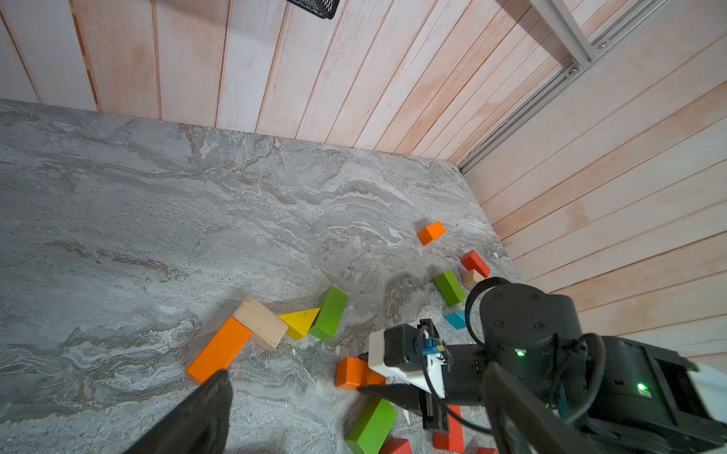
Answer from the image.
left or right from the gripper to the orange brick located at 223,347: left
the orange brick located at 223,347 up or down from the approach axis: down
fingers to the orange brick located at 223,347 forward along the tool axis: 119 millimetres
